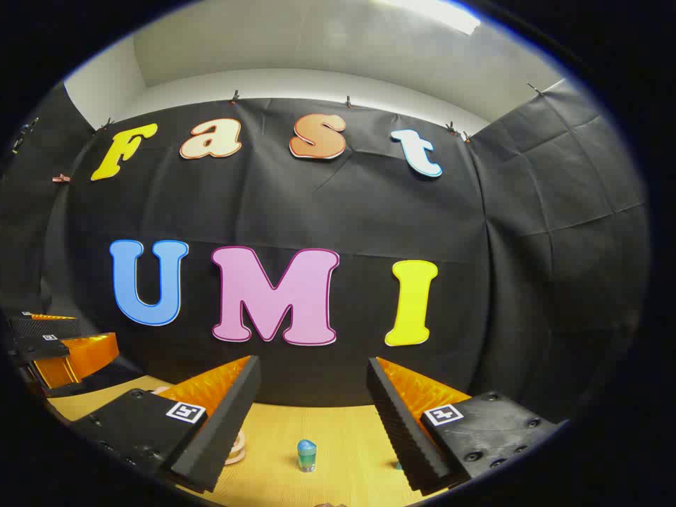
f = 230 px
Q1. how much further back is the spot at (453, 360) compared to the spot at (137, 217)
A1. 18.0 cm

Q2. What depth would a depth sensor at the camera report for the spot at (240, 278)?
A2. 57.3 cm

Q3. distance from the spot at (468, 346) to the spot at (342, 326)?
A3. 53.4 cm

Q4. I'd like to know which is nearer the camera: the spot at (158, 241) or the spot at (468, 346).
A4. The spot at (158, 241)

